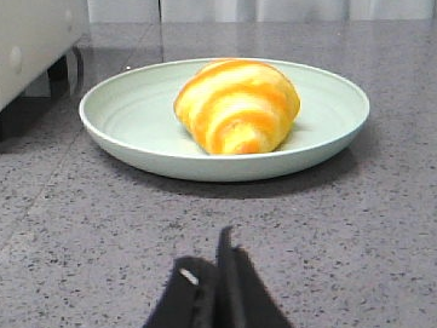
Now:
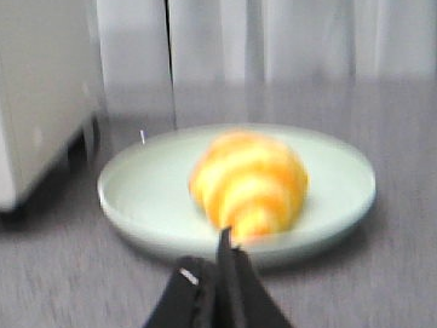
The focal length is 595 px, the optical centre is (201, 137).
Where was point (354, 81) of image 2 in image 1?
[348, 24]
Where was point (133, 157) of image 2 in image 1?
[118, 83]
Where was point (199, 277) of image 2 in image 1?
on the gripper
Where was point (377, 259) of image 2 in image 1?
[368, 179]
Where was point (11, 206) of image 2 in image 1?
out of view
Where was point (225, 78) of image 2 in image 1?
[216, 18]
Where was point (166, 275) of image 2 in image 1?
[148, 191]
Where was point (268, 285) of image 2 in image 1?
[254, 201]
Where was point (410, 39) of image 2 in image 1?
out of view
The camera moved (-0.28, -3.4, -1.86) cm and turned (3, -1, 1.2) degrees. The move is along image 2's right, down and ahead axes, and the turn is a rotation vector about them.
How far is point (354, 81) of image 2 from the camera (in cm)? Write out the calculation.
Match in image 1: (348, 24)
Lens distortion: small
With the camera's turn undone = (348, 24) rotated by (-3, 1, -1.2) degrees = (356, 52)
Disparity in y = 52 - 81 = -29 px
Pixels from centre = 52 - 137 = -85 px
Depth = (focal length · move down - pixels from centre · move ahead) / disparity = (595 · (-3.4) - (-85) · (-1.86)) / (-29) = (-2023 - 158.1) / (-29) = -2181.1 / (-29) = 75.2 cm
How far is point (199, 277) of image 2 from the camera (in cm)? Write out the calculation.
Match in image 1: it moves with the camera, so can't triangulate
Depth ≈ 10.1 cm
